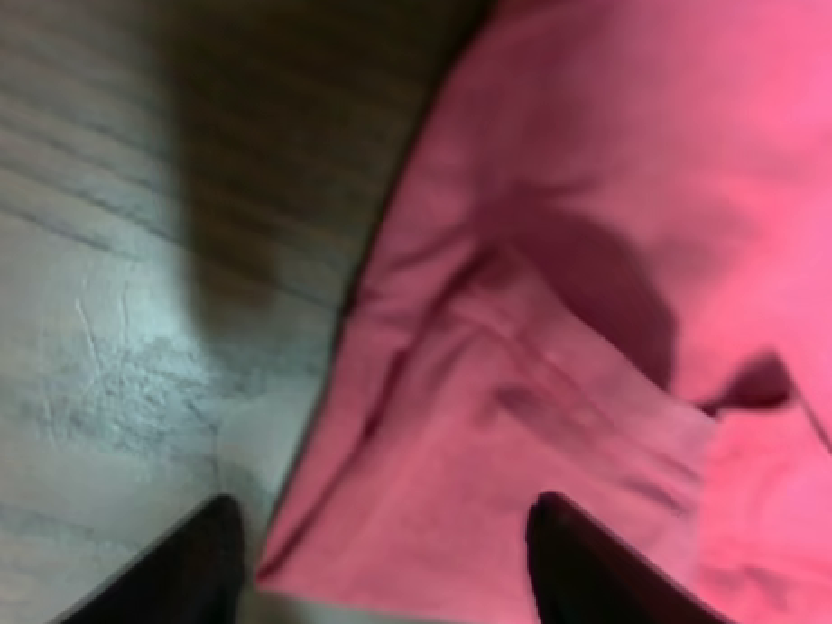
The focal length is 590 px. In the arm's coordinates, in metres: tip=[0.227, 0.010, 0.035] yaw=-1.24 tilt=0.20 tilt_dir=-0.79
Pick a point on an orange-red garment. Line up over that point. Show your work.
Orange-red garment: at (641, 339)
Spot straight below the gripper: (345, 384)
Offset right in the picture ≈ 0.075 m
Offset up in the picture ≈ 0.007 m
Picture right, in the arm's axes = (cos(yaw), sin(yaw)) = (cos(-1.24), sin(-1.24)) = (0.325, -0.946)
Picture up, in the arm's axes = (-sin(yaw), cos(yaw)) = (0.946, 0.325)
Move = offset right × picture right + offset up × picture up = 0.075 × (0.325, -0.946) + 0.007 × (0.946, 0.325) = (0.031, -0.069) m
Target = tip + move = (0.227, 0.010) + (0.031, -0.069) = (0.258, -0.059) m
Length of the move = √(0.031² + (-0.069)²) = 0.076 m
Lined up to begin with (within 0.02 m)? 0.076 ≥ 0.02, so no
